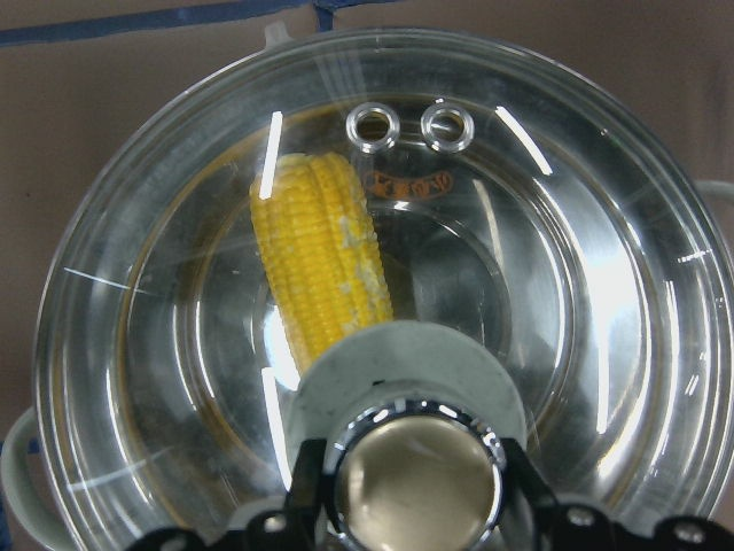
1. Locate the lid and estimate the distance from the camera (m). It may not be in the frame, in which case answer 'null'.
549,229, 0.236 meters
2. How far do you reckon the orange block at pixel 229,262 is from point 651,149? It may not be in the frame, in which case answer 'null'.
null
